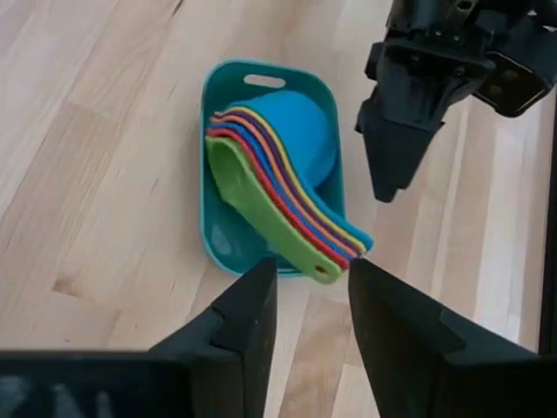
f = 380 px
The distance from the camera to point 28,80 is 10.5 inches.
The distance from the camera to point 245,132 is 9.6 inches.
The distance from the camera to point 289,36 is 14.2 inches.
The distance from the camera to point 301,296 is 12.6 inches.
